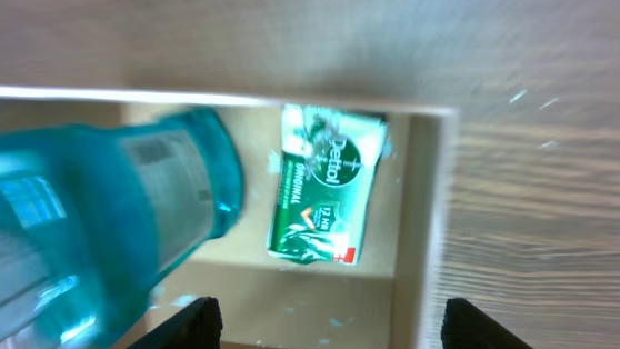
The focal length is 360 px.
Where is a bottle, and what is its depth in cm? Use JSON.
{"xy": [115, 197], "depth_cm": 13.1}
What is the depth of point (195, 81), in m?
0.229
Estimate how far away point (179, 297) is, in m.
0.269
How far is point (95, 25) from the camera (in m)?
0.228
